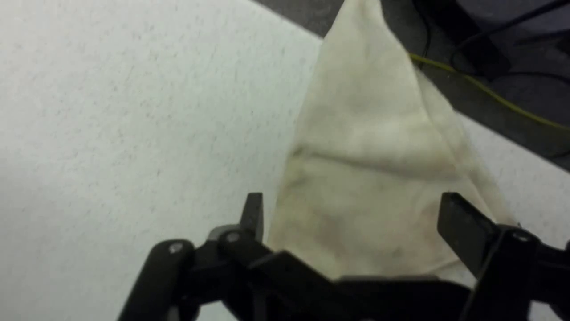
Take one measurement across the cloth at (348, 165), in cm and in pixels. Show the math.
Real size ≈ 17.7 cm
Edge pixels: (274, 215), (446, 100)
Size in the image = √((446 − 274)² + (215 − 100)²) = 207 px
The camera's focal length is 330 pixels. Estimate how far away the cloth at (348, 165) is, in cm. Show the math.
Depth = focal length × real size / size in the image = 330 × 17.7 / 207 = 28.2 cm
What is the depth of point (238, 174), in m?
0.308
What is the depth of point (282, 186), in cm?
30.1
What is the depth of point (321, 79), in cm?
27.4
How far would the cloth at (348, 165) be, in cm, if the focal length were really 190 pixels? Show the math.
Depth = focal length × real size / size in the image = 190 × 17.7 / 207 = 16.2 cm
